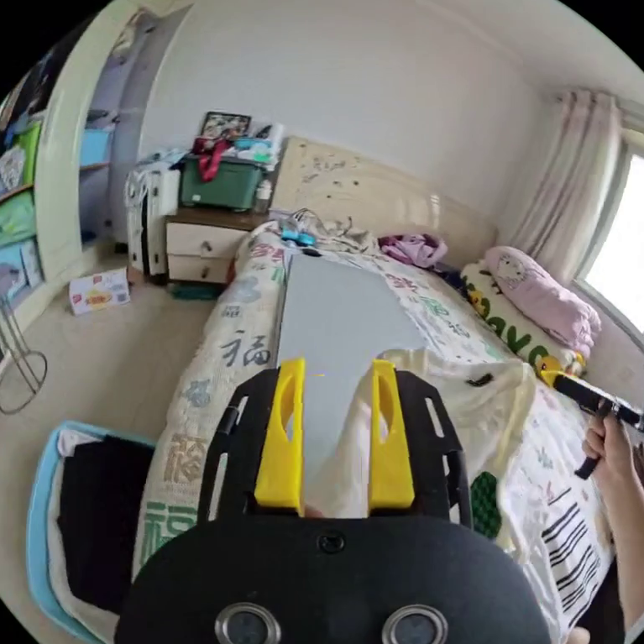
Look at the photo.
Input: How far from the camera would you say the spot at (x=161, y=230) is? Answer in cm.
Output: about 127.2 cm
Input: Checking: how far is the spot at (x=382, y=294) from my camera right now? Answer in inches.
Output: about 38.6 in
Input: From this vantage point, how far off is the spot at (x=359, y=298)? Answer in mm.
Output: about 876 mm
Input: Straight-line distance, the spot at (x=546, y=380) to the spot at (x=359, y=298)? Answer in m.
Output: about 1.078 m
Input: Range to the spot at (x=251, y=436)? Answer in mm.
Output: about 75 mm
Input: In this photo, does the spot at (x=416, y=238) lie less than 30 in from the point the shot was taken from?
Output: no
